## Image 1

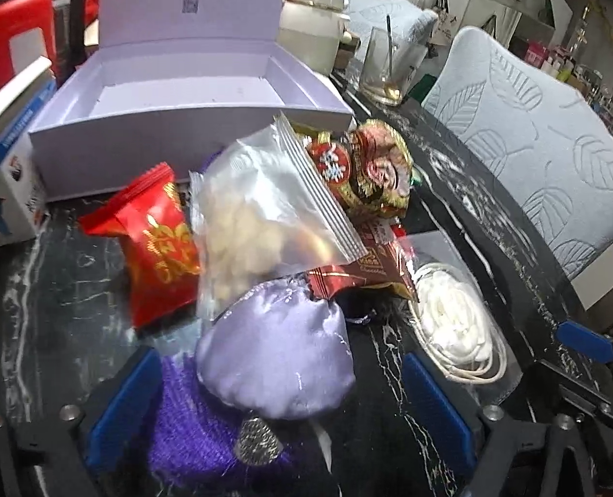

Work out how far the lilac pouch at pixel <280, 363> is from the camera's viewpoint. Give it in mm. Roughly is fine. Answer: roughly 99 mm
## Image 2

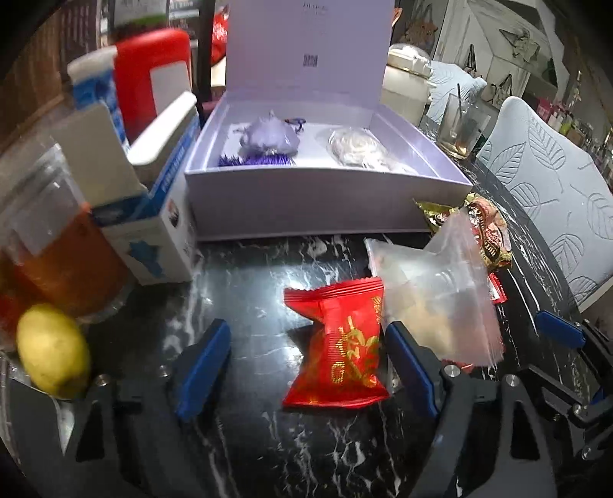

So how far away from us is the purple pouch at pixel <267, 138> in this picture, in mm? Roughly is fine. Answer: roughly 214 mm
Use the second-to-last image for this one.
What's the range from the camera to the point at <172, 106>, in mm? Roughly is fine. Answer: roughly 148 mm
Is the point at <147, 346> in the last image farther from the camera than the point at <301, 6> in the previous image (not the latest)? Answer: no
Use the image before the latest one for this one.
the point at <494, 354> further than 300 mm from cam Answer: no
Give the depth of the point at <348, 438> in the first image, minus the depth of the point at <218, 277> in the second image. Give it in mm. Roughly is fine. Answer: -30 mm
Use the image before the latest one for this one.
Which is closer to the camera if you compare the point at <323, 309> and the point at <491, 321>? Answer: the point at <323, 309>
